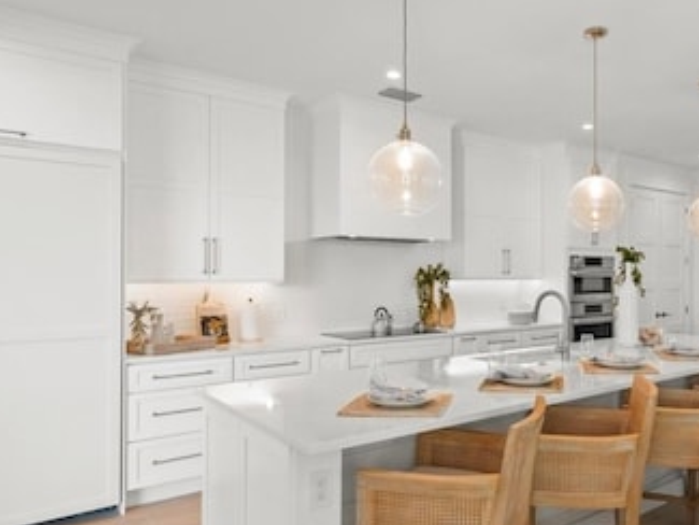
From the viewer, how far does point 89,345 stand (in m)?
3.64

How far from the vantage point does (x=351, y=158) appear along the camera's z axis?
456 cm

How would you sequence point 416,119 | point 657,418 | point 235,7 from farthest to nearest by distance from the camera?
point 416,119
point 235,7
point 657,418

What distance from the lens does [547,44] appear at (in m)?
3.22

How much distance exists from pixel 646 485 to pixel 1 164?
377 centimetres

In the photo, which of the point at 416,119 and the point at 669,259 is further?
the point at 669,259

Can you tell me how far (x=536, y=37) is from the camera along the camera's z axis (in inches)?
124

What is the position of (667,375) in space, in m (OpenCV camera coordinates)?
(1.44, 0.51, 2.54)

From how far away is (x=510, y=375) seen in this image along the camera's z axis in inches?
94.9

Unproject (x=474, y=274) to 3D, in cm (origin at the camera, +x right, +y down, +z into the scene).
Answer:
(115, 11, 542)

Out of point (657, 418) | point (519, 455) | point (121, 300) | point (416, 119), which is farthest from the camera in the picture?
point (416, 119)

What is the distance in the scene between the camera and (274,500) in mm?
1997

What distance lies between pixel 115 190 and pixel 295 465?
2.35 metres

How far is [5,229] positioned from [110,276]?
525mm

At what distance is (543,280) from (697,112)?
82.9 inches

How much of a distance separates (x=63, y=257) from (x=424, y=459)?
229cm

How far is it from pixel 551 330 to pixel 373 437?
4.00 meters

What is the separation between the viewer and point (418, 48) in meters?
3.43

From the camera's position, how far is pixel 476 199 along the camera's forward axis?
541cm

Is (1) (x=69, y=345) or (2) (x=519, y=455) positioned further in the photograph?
(1) (x=69, y=345)

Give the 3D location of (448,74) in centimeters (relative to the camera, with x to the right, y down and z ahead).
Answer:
(65, -121, 384)

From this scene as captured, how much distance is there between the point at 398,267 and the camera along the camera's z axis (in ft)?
17.3

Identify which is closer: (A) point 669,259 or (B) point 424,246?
(B) point 424,246
